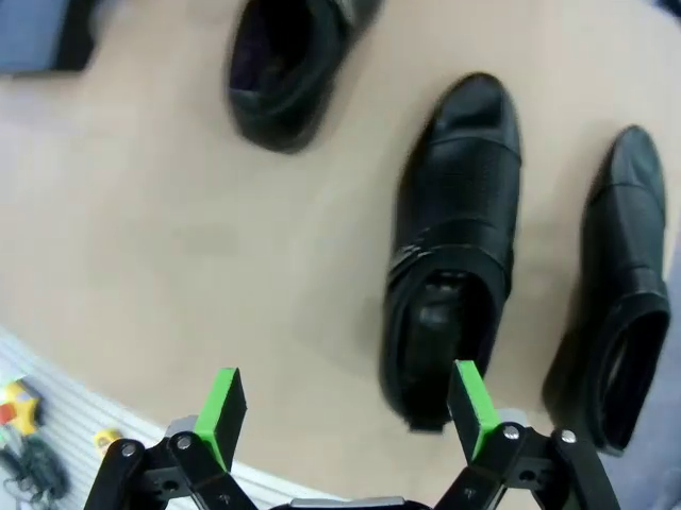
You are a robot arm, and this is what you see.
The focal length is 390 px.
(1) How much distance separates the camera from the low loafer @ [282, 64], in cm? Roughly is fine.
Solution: around 26cm
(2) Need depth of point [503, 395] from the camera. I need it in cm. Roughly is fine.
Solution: around 31cm
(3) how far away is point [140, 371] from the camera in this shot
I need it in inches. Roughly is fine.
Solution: around 14in
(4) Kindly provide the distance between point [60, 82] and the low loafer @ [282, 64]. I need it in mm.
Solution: around 346mm
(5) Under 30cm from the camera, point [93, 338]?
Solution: no
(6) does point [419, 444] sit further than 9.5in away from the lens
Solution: yes
